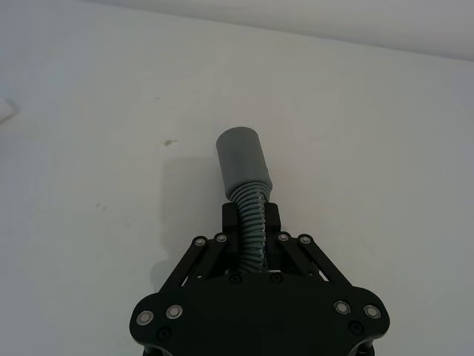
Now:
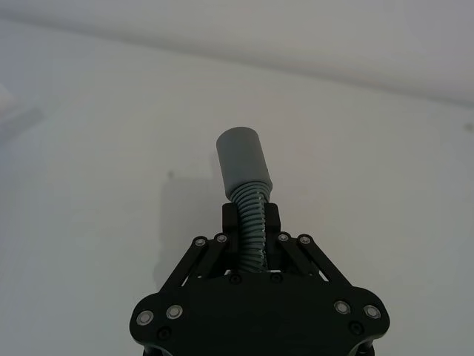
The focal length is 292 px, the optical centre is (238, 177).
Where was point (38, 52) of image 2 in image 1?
[14, 10]
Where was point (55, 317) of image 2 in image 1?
[47, 289]
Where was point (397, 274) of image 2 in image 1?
[417, 233]
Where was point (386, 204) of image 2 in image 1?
[403, 160]
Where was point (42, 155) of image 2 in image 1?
[25, 120]
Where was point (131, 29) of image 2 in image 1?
out of view
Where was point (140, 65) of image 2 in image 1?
[128, 22]
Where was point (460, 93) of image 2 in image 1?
out of view
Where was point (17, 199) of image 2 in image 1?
[0, 168]
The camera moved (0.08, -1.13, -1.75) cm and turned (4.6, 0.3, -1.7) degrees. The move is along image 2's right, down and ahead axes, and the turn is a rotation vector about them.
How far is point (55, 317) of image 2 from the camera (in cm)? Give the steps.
In image 1: (47, 289)
Lens distortion: small
Corrected for the turn = (47, 289) rotated by (-4.6, -0.3, 1.7) degrees = (34, 311)
Disparity in x = 34 - 55 = -21 px
Pixels from centre = 34 - 238 = -204 px
Depth = (focal length * move right - pixels from centre * move ahead) / disparity = (292 * 0.08 - (-204) * (-1.75)) / (-21) = (23.36 - 357) / (-21) = -333.64 / (-21) = 15.9 cm
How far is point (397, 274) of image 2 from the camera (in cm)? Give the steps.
In image 1: (417, 233)
Lens distortion: small
Corrected for the turn = (417, 233) rotated by (-4.6, -0.3, 1.7) degrees = (416, 263)
Disparity in x = 416 - 397 = 19 px
Pixels from centre = 416 - 238 = 178 px
Depth = (focal length * move right - pixels from centre * move ahead) / disparity = (292 * 0.08 - 178 * (-1.75)) / 19 = (23.36 - (-311.5)) / 19 = 334.86 / 19 = 17.6 cm
